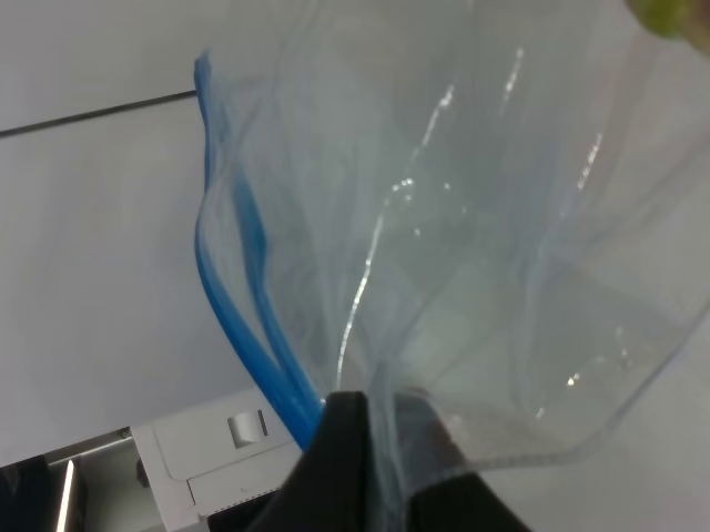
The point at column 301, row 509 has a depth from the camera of 80 millimeters.
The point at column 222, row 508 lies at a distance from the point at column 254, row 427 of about 199 millimeters.
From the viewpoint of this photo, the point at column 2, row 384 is 748 millimeters away.
